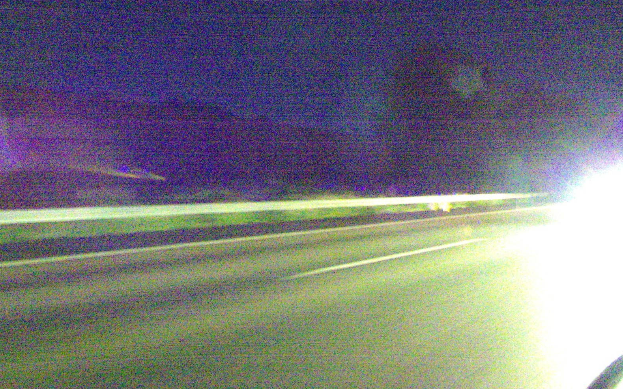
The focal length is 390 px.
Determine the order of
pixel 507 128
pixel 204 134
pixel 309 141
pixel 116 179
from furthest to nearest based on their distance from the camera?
1. pixel 507 128
2. pixel 309 141
3. pixel 204 134
4. pixel 116 179

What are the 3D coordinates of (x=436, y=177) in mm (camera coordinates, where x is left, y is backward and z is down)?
(-10741, -34266, -1392)

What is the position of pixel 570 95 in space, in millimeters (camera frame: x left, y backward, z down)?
(-32584, -50175, -12010)

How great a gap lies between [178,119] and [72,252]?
1111cm

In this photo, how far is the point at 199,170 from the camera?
18.8 meters

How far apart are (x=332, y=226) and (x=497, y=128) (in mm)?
25430

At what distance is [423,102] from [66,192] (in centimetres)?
2223

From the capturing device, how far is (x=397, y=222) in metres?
14.6

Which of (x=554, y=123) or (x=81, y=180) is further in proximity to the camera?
(x=554, y=123)

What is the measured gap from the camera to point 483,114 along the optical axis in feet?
92.3

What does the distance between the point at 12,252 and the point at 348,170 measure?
66.5 feet

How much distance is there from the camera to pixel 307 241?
991cm

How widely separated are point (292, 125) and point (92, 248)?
50.7ft

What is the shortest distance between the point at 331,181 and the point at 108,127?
42.5ft

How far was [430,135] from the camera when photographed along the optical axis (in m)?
29.6

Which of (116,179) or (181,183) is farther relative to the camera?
(181,183)

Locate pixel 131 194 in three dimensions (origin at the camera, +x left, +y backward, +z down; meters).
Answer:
(7.34, -15.75, -0.02)

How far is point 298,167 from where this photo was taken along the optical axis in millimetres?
23066

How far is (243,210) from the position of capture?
14.1 meters

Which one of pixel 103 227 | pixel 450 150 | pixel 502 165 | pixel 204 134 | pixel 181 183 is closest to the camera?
pixel 103 227

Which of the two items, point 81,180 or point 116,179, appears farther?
point 116,179

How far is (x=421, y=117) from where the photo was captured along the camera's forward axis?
2763cm

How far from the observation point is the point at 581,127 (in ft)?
166
